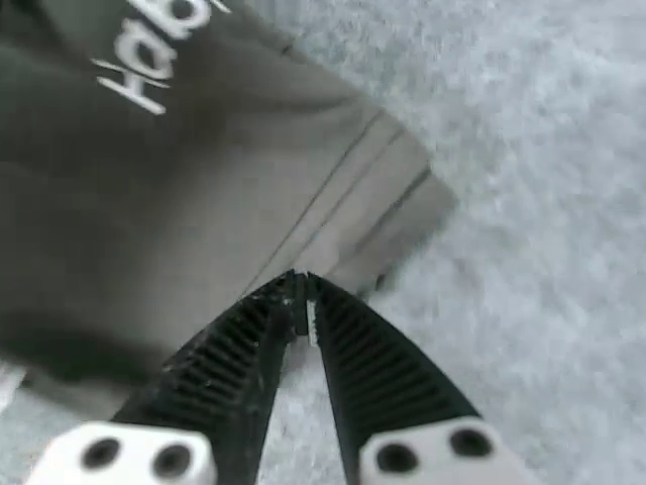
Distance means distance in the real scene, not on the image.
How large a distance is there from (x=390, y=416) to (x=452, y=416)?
0.036 feet

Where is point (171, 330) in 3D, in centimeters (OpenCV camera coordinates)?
(-5.7, 3.7, 18.0)

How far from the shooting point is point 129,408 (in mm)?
85

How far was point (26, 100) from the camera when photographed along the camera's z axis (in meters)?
0.144

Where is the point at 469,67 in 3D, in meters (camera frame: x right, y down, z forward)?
(0.047, -0.051, 0.141)

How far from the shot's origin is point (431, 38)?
138mm

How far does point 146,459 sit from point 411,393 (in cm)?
4.8

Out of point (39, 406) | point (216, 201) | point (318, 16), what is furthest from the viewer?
point (39, 406)

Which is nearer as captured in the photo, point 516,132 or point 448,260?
point 516,132

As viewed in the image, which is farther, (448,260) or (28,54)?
(448,260)

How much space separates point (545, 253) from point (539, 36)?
0.073 m

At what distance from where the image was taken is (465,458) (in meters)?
0.074

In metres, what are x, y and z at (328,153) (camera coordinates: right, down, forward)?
(0.004, -0.028, 0.153)

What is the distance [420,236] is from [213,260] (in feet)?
0.252

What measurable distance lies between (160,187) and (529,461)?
0.661 feet

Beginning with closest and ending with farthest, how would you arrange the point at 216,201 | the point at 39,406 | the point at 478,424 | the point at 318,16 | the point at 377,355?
the point at 478,424, the point at 377,355, the point at 318,16, the point at 216,201, the point at 39,406

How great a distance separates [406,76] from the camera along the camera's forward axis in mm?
143

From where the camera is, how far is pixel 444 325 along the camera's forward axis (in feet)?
0.597

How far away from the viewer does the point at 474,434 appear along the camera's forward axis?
0.255 ft

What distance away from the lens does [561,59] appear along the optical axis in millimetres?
138

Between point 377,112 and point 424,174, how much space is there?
27 millimetres

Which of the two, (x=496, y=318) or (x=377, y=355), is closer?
(x=377, y=355)

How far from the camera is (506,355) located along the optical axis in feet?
0.612
